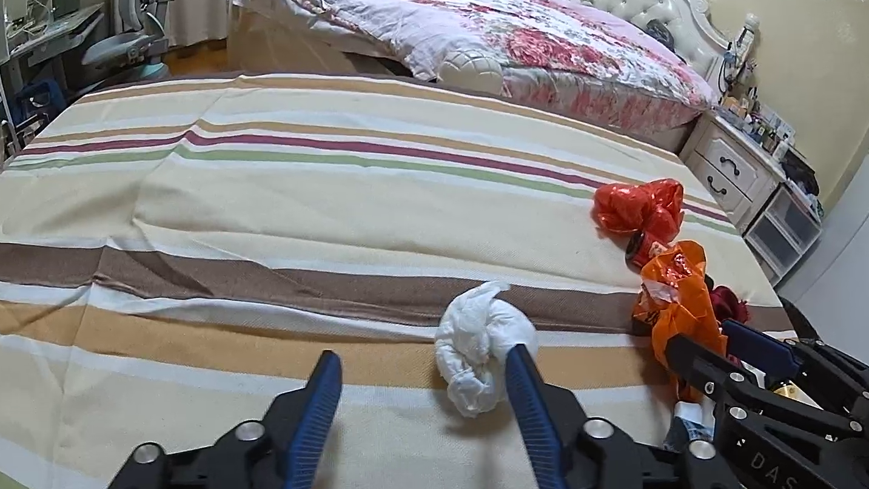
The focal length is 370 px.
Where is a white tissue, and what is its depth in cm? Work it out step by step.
Pixel: (479, 327)
Edges: (440, 373), (528, 320)
Apparent size = √((528 - 440)² + (373 - 320)²) = 103 px
Real size ≈ 3.9 cm
Depth = focal length × real size / apparent size = 370 × 3.9 / 103 = 14.0 cm
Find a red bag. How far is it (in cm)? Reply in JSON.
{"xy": [624, 210], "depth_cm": 23.0}
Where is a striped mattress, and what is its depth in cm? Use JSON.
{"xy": [160, 270], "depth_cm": 15.4}
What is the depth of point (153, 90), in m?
0.28
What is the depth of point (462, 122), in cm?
31.0
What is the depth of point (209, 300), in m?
0.15
